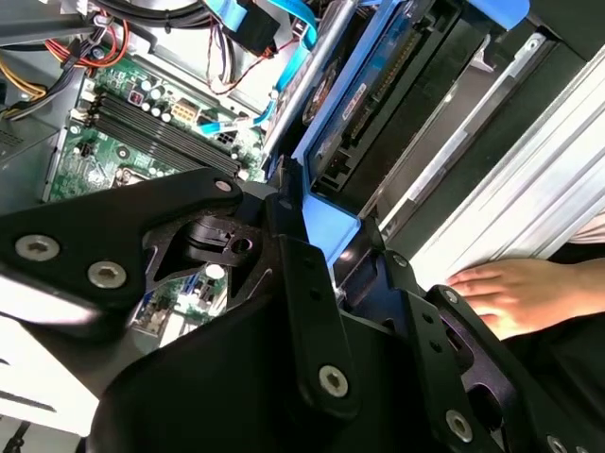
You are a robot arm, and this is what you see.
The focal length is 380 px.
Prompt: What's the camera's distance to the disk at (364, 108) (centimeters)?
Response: 13.7 centimeters or so.

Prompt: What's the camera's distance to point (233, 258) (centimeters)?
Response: 10.9 centimeters or so.

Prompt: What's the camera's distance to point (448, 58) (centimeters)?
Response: 12.8 centimeters or so.

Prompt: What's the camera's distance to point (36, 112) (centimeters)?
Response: 33.6 centimeters or so.

